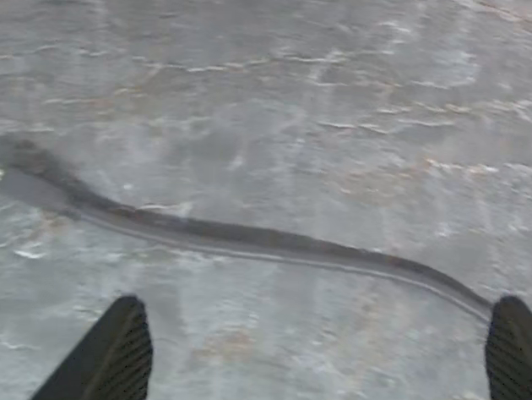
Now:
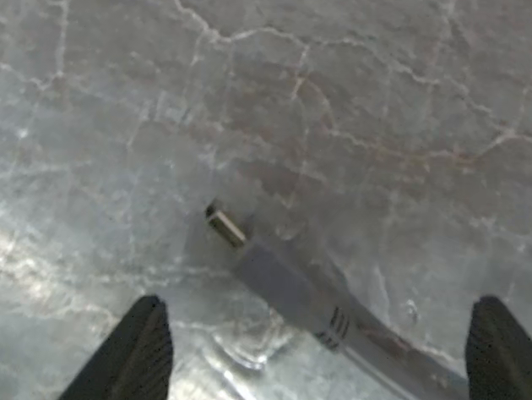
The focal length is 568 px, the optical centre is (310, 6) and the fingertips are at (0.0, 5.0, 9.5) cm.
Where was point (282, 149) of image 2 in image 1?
[21, 121]
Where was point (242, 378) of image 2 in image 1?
[31, 266]
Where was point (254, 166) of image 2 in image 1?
[6, 136]
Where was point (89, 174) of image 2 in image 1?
out of view
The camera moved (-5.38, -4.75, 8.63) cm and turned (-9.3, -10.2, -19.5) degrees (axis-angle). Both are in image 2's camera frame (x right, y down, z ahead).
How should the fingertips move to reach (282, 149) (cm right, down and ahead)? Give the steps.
Same point in image 1: (21, 121)
Lens distortion: small
With the camera's turn undone = (21, 121) rotated by (9.3, 10.2, 19.5) degrees = (134, -54)
Disparity in y = -54 - 149 = -203 px
Pixels from centre = -54 - 6 = -60 px
Depth = (focal length * move down - pixels from centre * move ahead) / disparity = (568 * (-4.75) - (-60) * 8.63) / (-203) = (-2698 - (-517.8)) / (-203) = -2180.2 / (-203) = 10.7 cm
Right of the camera ≈ -0.5 cm
Down from the camera ≈ 2.5 cm
Offset = (right, down, depth) - fingertips = (-0.5, 2.5, 10.7) - (0.0, 5.0, 9.5) = (-0.5, -2.5, 1.2) cm
Between the fingers? no
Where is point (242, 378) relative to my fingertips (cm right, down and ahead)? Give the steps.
Same point in image 1: (31, 266)
Lens distortion: small
With the camera's turn undone = (31, 266) rotated by (9.3, 10.2, 19.5) degrees = (109, 71)
Disparity in y = 71 - 378 = -307 px
Pixels from centre = 71 - 6 = 65 px
Depth = (focal length * move down - pixels from centre * move ahead) / disparity = (568 * (-4.75) - 65 * 8.63) / (-307) = (-2698 - 560.95) / (-307) = -3258.95 / (-307) = 10.6 cm
Right of the camera ≈ -1.3 cm
Down from the camera ≈ 6.5 cm
Offset = (right, down, depth) - fingertips = (-1.3, 6.5, 10.6) - (0.0, 5.0, 9.5) = (-1.3, 1.5, 1.1) cm
Between the fingers? maybe
